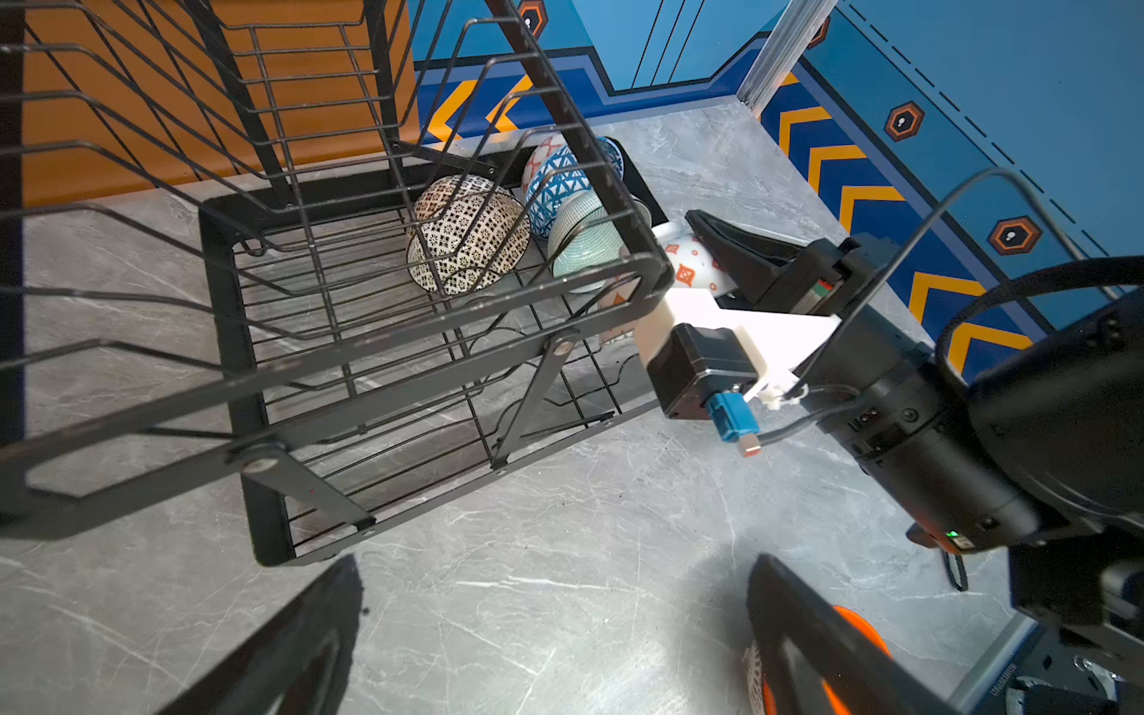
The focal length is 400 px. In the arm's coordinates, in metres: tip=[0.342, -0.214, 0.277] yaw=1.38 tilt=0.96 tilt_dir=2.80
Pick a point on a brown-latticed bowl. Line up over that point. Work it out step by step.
Brown-latticed bowl: at (466, 236)
Going straight down, the gripper lands at: (483, 575)
Error right in the image ≈ -0.038 m
Error up in the image ≈ 0.235 m
Image right, in the arm's axes = (cos(yaw), sin(yaw)) = (cos(1.38), sin(1.38)) = (0.190, 0.982)
Image up, in the arm's axes = (-sin(yaw), cos(yaw)) = (-0.982, 0.190)
Move = error right · image right + error up · image up = -0.038 · (0.190, 0.982) + 0.235 · (-0.982, 0.190) = (-0.238, 0.007) m
New position = tip + move = (0.342, -0.214) + (-0.238, 0.007) = (0.104, -0.207) m
Length of the move = √((-0.238)² + 0.007²) = 0.238 m
Lined up before the move (within 0.02 m)? 0.238 ≥ 0.02, so no
